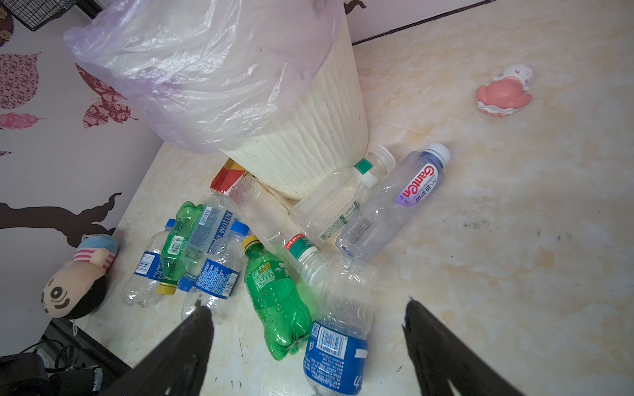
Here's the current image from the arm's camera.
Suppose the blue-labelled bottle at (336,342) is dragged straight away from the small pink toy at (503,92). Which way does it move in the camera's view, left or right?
left
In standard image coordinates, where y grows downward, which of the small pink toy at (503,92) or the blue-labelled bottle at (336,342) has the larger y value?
the blue-labelled bottle
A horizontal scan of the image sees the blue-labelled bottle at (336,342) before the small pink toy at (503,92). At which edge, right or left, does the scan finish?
right
